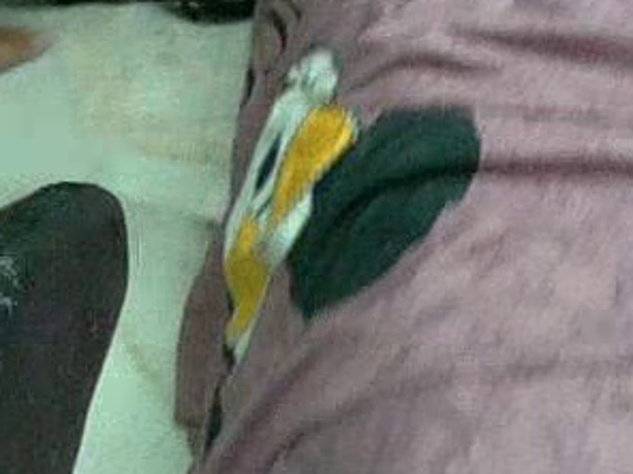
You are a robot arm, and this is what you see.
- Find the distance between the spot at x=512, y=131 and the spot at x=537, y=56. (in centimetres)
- about 5.5 cm
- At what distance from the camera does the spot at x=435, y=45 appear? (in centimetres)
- about 38.1 cm
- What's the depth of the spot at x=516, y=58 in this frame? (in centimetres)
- about 37.3 cm
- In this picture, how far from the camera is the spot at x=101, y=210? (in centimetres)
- about 9.7 cm
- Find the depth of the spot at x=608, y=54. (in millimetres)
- about 370 mm
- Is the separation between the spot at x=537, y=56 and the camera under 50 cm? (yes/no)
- yes
